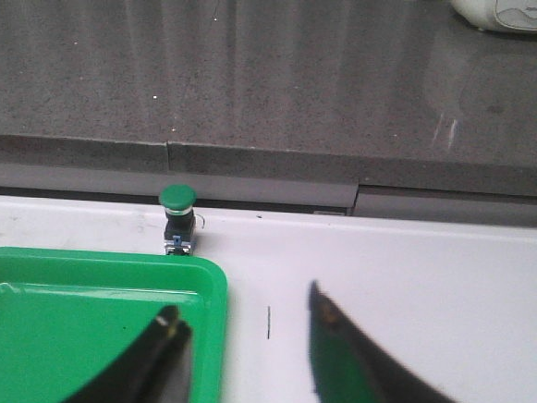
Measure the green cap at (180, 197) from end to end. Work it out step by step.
Actual size: about 3.7 cm
Edge pixels: (159, 197), (195, 197)
Apparent size = 195 - 159 = 36 px
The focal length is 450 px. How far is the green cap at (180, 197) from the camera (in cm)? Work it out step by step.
Depth = focal length * actual size / apparent size = 450 * 3.7 / 36 = 46.2 cm
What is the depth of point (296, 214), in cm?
56.7
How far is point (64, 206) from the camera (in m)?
0.57
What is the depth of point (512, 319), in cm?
45.4
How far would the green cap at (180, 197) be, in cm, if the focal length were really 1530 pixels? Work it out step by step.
Depth = focal length * actual size / apparent size = 1530 * 3.7 / 36 = 157.2 cm
